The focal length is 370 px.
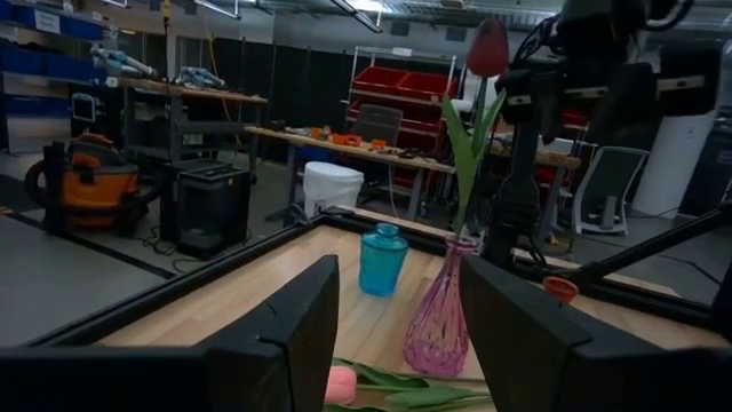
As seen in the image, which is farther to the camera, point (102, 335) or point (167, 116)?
point (167, 116)

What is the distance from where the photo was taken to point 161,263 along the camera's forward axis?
2162mm

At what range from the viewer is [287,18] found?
4785mm

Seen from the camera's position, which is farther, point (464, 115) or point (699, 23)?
point (699, 23)

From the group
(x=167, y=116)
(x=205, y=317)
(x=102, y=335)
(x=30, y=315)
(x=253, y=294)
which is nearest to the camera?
(x=102, y=335)

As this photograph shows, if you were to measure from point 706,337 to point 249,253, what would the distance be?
72.1 centimetres

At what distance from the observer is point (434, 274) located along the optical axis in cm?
64.3

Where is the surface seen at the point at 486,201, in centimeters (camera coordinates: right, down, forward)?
(22.6, -1.4, 70.7)

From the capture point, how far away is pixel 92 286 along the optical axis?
5.993 feet

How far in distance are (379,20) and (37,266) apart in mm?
4302

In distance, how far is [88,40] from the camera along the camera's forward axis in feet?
12.62

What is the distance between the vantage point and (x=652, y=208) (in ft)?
13.45

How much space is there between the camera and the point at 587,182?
256.7 centimetres

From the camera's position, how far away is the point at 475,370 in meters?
0.41

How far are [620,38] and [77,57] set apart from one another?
16.147ft

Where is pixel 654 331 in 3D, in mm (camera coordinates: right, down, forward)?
(440, 188, 563)

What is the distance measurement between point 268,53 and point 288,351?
4.89m
